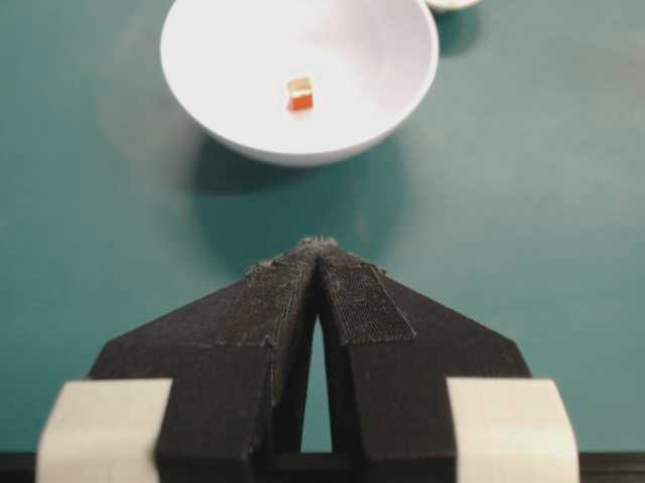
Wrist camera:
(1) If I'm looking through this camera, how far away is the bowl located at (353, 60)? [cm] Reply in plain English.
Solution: Along the camera's viewing axis, the bowl located at (353, 60) is 25cm out.
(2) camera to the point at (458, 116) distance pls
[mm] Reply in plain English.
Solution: Relative to the camera, the point at (458, 116) sits at a depth of 266mm.
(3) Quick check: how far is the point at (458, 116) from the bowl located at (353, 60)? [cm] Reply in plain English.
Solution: The distance from the point at (458, 116) to the bowl located at (353, 60) is 5cm.
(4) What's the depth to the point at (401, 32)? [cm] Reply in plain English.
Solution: The distance from the camera to the point at (401, 32) is 22cm.
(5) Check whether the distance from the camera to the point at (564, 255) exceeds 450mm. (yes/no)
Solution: No
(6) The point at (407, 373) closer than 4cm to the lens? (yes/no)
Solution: No
